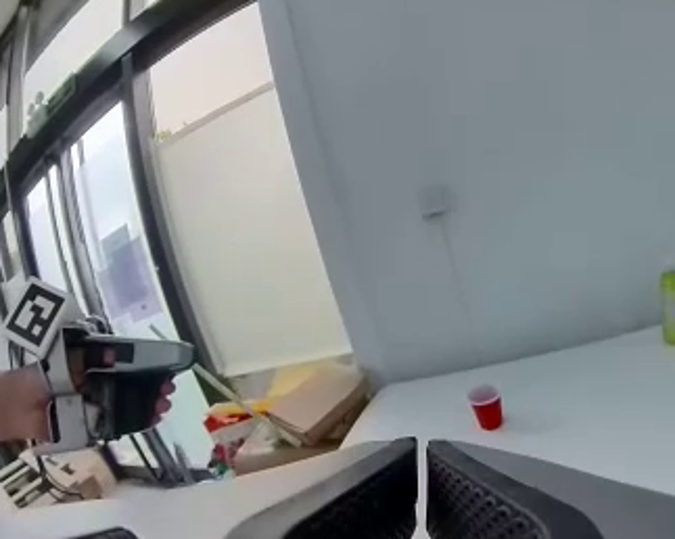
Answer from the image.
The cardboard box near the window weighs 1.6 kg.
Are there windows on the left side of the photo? Yes, there are.
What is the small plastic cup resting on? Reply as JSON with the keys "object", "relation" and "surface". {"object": "cup", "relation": "on", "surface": "white table"}
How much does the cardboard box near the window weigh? 1.6 kg
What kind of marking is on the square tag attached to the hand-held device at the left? A black-and-white square marker pattern
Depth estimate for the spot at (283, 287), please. ~1404 mm
